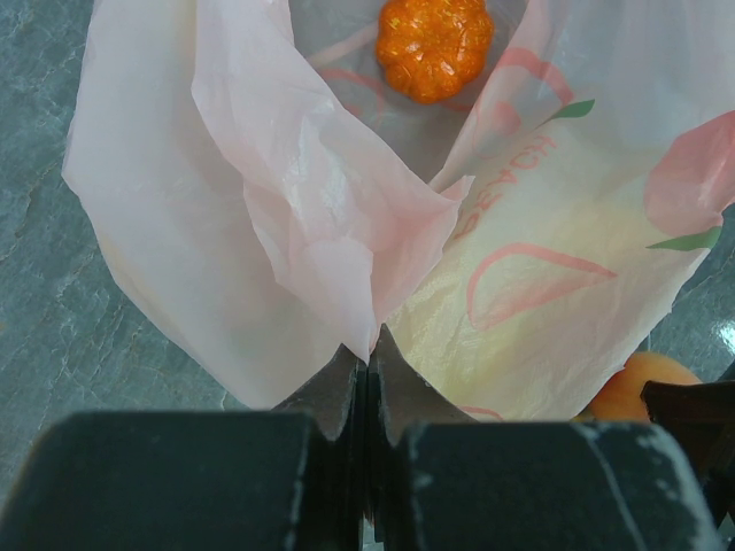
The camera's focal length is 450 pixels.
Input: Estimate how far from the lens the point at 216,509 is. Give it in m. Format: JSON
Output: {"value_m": 0.030}
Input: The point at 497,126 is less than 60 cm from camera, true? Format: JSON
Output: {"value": true}
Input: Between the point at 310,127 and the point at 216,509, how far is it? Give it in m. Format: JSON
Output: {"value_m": 0.129}
